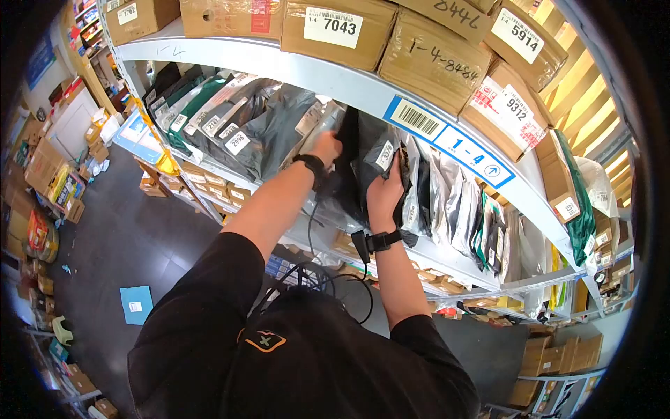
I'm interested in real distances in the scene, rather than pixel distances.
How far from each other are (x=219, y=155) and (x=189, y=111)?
0.699 ft

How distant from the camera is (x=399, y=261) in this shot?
37.7cm

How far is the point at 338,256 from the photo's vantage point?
90.1 centimetres

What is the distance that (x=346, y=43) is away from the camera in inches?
6.81

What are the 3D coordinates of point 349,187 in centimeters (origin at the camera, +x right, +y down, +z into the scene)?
(7.2, -5.0, 54.1)

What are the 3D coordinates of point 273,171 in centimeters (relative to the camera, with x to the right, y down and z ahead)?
(-12.1, -9.2, 53.0)

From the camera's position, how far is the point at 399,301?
35.4 centimetres

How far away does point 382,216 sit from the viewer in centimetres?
41.5

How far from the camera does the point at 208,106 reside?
1.563 ft

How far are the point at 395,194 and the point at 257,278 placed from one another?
0.297 meters

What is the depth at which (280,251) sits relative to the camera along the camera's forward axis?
139.4 centimetres

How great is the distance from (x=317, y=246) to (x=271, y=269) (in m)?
0.576

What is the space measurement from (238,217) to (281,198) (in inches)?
2.89

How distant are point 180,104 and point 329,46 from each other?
1.964ft

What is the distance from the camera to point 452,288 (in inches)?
31.96

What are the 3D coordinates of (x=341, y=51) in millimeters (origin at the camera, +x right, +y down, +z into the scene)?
(22, -169, 187)

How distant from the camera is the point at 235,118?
0.511 meters

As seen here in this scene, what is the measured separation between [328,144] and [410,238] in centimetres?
33.3
